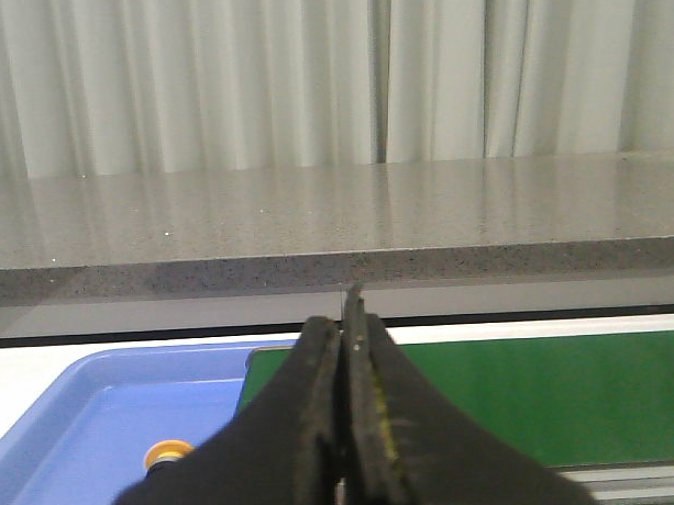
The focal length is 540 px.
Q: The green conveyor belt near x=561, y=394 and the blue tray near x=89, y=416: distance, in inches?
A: 15 in.
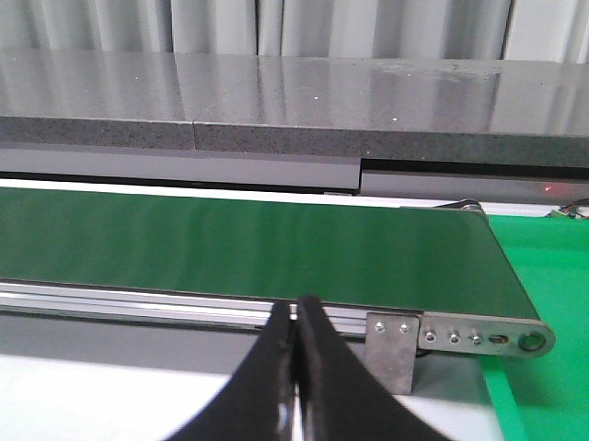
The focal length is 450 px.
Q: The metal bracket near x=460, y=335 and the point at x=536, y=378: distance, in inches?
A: 4 in.
